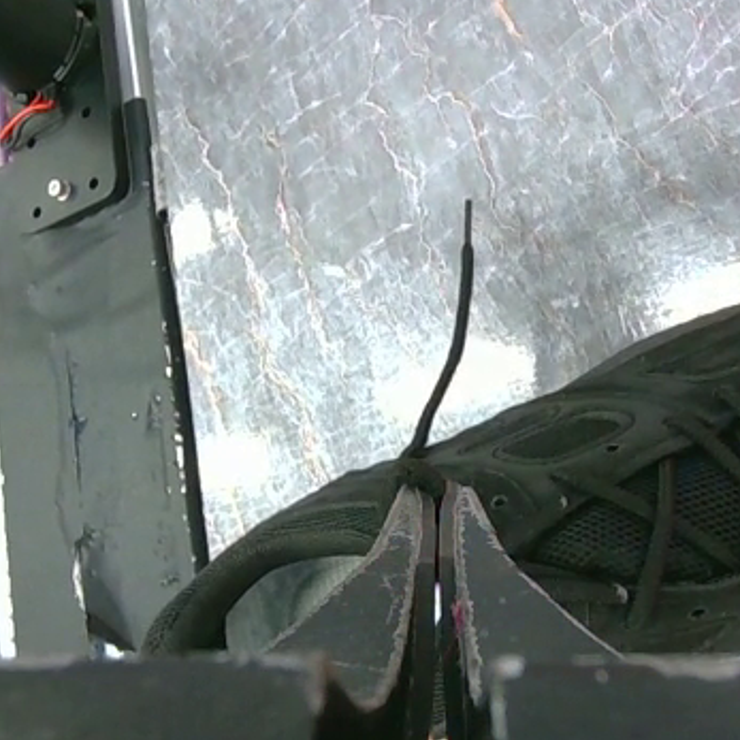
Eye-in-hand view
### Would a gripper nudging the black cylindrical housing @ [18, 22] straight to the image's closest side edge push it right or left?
left

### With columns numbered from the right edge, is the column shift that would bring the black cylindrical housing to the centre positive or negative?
negative

